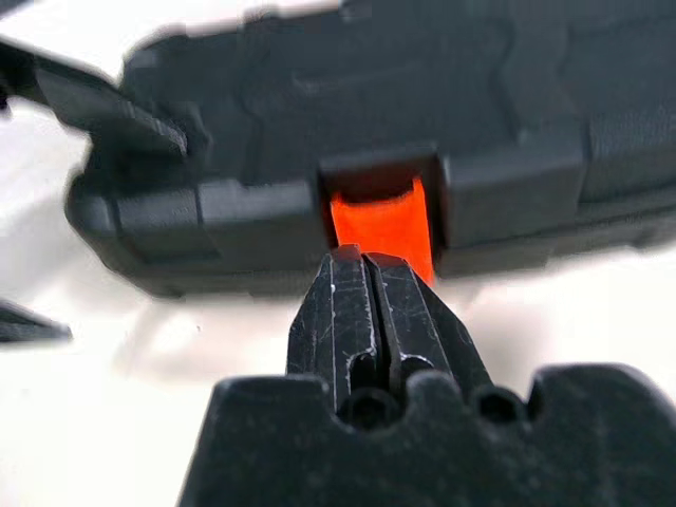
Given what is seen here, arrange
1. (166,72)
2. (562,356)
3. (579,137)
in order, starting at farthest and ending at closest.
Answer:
(166,72), (562,356), (579,137)

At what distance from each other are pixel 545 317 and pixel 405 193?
71 millimetres

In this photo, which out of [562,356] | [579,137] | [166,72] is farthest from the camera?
[166,72]

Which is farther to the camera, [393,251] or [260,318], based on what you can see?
[260,318]

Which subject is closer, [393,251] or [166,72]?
[393,251]

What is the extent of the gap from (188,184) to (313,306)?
0.256 feet

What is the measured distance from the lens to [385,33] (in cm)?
17.2

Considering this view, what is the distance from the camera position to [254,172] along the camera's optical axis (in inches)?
5.17

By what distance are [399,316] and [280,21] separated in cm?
18.4

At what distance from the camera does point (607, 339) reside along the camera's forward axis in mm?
141

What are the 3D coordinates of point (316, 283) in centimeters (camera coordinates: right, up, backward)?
(-0.4, -0.7, -10.2)

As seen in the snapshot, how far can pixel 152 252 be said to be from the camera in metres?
0.15

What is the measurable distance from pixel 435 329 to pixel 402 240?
0.07 meters

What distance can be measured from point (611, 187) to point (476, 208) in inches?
1.61

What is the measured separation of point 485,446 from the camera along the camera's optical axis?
0.05 metres

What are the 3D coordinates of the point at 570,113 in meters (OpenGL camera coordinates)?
(0.067, 0.040, -0.117)

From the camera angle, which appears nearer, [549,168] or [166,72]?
[549,168]

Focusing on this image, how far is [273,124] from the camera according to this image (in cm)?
14.6

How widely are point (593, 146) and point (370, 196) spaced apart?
0.211 feet

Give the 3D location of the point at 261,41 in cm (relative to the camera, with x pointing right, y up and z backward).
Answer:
(-3.3, 9.8, -19.1)

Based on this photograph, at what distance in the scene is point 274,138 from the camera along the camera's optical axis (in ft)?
0.46

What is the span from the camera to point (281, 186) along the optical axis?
126 mm

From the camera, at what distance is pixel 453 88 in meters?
0.14
